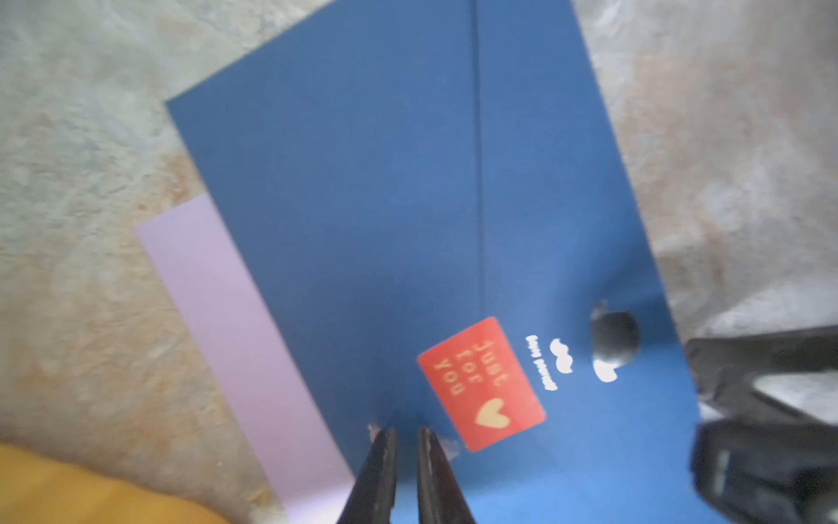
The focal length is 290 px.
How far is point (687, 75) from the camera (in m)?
0.09
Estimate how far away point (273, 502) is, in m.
0.10
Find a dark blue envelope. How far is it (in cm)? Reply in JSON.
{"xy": [362, 204], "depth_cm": 8.8}
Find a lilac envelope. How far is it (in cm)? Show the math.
Position in the image: (217, 280)
Edge pixels: (219, 383), (286, 349)
Size in the image = √((286 − 219)² + (383 − 349)²) = 75 px
True size ≈ 2.4 cm
Distance from the camera = focal length × true size ÷ size in the image = 290 × 2.4 ÷ 75 = 9.3 cm
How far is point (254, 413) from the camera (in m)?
0.09
